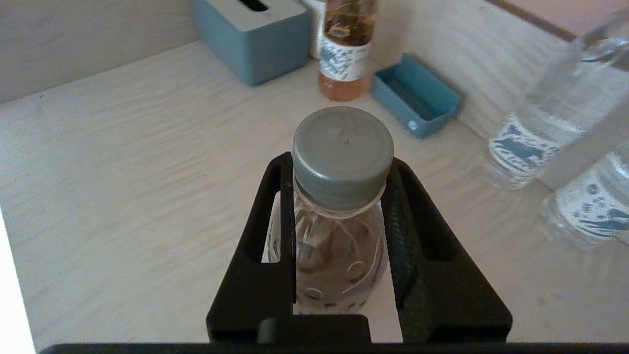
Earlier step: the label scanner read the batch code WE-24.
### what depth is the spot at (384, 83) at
around 42.8 centimeters

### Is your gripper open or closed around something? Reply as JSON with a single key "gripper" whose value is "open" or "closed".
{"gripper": "closed"}

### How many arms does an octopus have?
An octopus has eight arms.

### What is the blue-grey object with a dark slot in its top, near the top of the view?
A tissue box

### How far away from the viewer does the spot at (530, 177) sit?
around 34.7 centimeters

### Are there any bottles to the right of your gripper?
Yes, there are.

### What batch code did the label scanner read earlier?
WE-24

